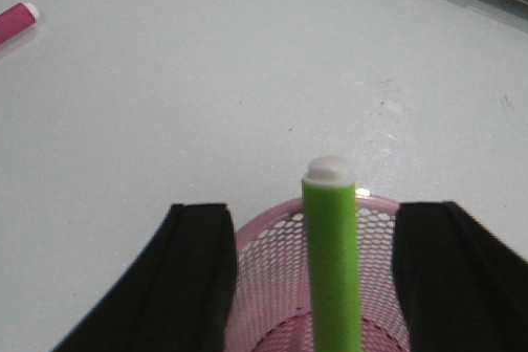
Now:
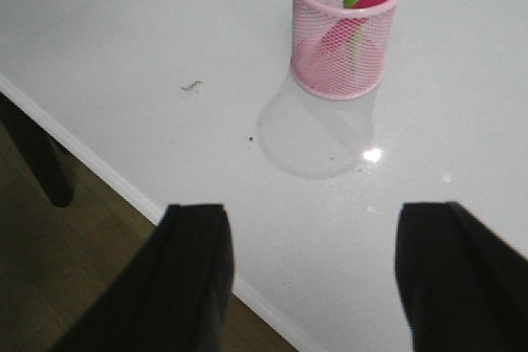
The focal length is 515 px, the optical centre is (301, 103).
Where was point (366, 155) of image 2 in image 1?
out of view
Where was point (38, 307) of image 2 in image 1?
out of view
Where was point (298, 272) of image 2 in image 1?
out of view
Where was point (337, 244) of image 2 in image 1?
out of view
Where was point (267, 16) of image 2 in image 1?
hidden
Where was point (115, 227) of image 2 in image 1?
out of view
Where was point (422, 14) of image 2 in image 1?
hidden
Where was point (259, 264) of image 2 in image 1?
out of view
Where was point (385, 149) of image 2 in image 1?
out of view
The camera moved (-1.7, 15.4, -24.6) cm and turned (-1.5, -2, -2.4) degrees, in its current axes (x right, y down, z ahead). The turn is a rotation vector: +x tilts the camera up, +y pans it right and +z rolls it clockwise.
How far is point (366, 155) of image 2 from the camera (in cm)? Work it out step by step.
Same point in image 1: out of view, so can't triangulate
Estimated depth ≈ 39.8 cm
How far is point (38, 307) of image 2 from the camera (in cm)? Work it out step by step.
Same point in image 1: out of view, so can't triangulate
Estimated depth ≈ 109.3 cm
